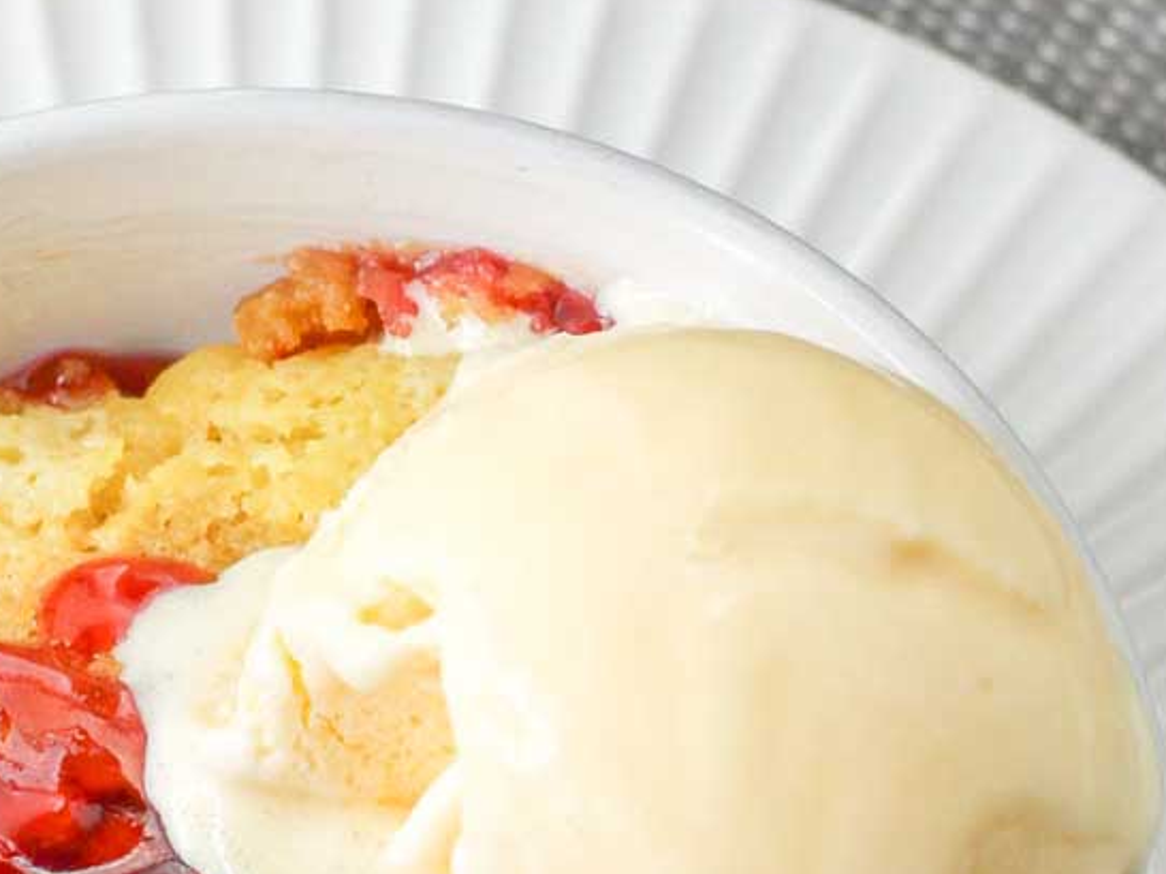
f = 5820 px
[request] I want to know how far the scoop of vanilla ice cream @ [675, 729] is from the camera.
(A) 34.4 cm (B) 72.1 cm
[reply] A
